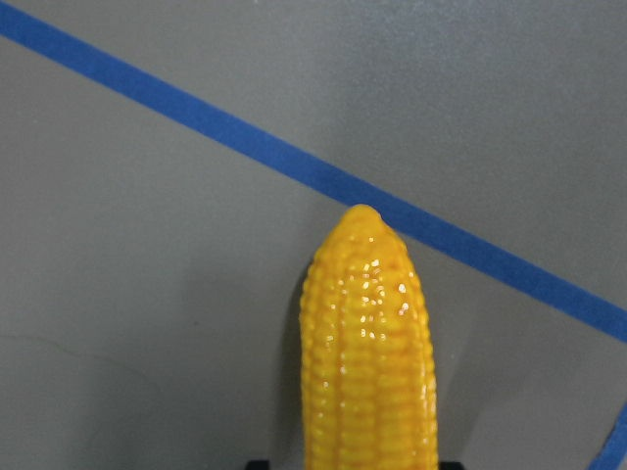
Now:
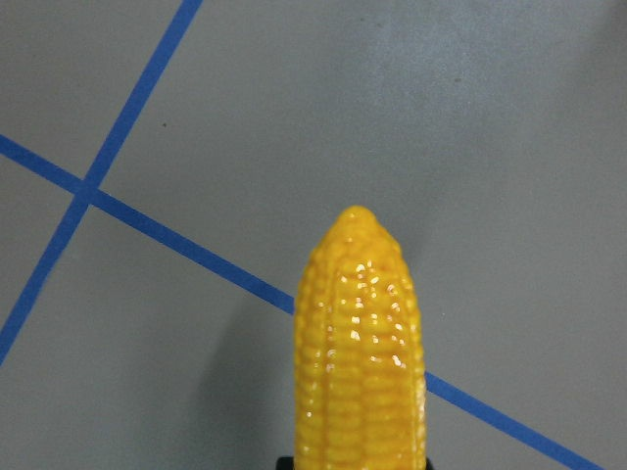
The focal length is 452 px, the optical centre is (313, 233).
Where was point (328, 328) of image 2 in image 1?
moved
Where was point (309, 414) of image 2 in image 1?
moved
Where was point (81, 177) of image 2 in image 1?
out of view
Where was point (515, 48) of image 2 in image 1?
out of view
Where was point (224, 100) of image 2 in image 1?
out of view
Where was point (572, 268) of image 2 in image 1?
out of view
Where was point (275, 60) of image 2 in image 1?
out of view
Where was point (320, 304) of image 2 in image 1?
moved
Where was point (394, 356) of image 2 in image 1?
moved
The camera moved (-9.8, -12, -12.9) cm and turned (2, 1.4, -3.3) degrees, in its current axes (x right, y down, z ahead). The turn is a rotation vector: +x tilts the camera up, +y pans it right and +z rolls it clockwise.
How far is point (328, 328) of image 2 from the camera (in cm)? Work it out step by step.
Match in image 1: it moved, so can't triangulate
Depth by eye ≈ 13.4 cm
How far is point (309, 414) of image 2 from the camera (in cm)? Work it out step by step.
Match in image 1: it moved, so can't triangulate
Depth by eye ≈ 13.2 cm
